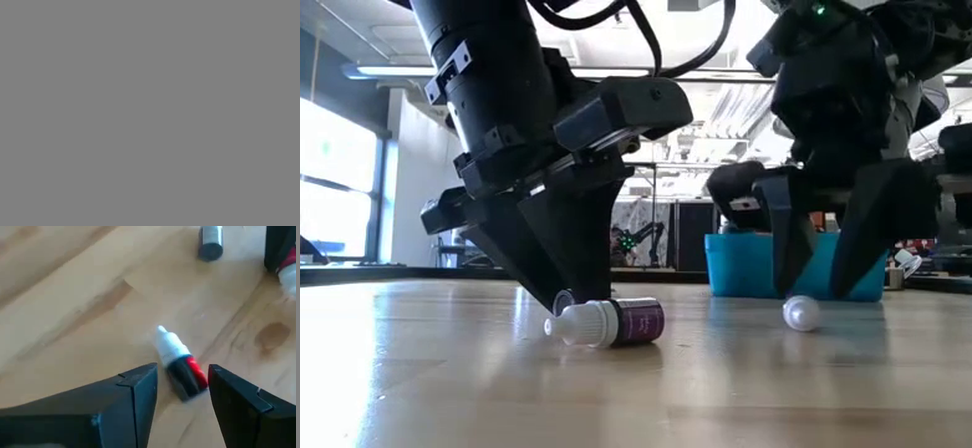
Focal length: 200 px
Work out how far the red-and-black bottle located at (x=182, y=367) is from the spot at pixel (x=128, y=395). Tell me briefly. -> It comes to 68 millimetres.
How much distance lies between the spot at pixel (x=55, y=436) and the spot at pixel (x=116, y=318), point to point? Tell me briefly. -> Looks like 120 millimetres.
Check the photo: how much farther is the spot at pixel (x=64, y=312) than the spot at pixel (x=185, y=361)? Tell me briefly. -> Depth difference is 32 millimetres.
